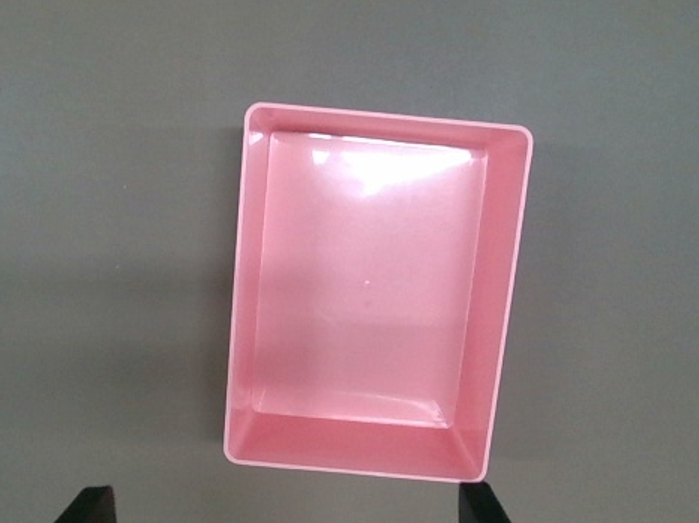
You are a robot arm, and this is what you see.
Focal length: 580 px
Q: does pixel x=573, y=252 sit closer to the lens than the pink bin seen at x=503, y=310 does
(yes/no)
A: No
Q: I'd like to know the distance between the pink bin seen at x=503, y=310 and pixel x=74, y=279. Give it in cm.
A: 43.3
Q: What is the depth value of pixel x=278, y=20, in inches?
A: 22.4
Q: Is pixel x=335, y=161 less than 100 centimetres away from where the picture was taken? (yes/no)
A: Yes
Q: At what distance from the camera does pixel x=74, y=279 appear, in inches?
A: 23.5
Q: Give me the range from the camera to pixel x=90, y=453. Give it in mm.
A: 620
